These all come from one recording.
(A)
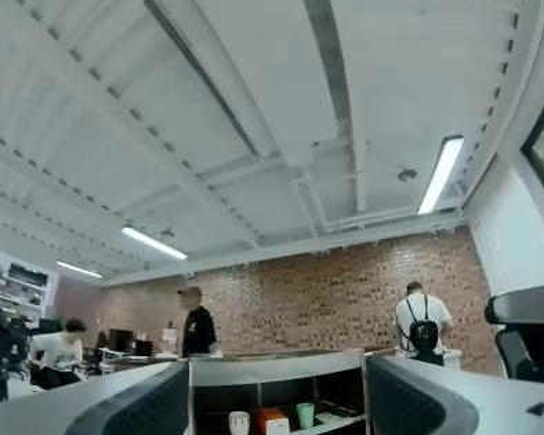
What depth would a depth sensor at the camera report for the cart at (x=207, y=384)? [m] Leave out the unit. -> 0.54
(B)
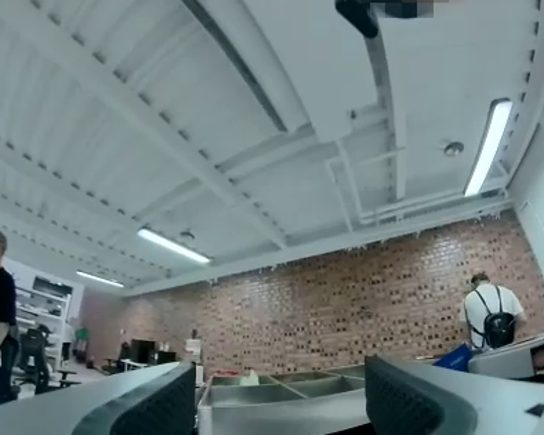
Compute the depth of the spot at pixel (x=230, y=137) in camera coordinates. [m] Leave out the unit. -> 1.96
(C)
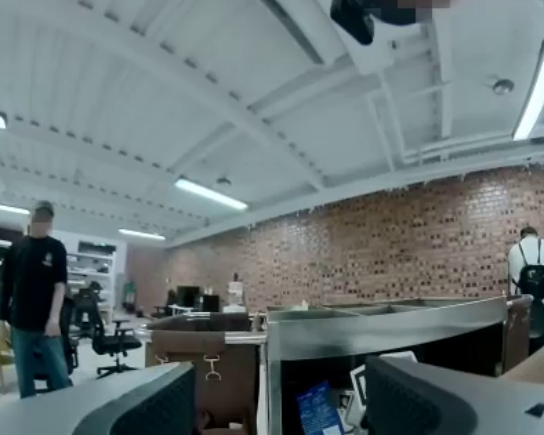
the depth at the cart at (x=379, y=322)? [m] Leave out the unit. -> 0.37
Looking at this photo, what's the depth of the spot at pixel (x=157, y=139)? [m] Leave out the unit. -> 2.47
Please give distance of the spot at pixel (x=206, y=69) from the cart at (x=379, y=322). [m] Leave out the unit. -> 2.16
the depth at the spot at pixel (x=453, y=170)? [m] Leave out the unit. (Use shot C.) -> 2.16
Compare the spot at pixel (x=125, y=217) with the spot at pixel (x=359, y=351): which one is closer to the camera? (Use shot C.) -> spot at pixel (x=359, y=351)
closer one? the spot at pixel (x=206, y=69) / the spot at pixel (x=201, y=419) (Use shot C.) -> spot at pixel (x=201, y=419)
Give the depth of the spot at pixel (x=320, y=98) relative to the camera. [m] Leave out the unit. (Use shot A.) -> 1.38
